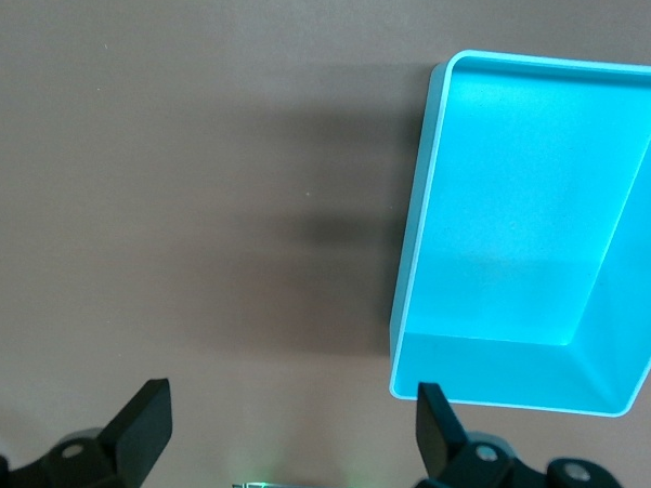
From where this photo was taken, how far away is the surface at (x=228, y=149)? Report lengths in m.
About 0.424 m.
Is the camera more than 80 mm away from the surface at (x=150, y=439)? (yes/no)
Yes.
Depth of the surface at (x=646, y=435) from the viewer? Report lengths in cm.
About 55.9 cm.
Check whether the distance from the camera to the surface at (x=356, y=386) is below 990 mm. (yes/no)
Yes.
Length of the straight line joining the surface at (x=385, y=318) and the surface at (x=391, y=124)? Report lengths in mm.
About 225 mm.
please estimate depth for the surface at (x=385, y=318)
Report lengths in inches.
About 19.7 in.
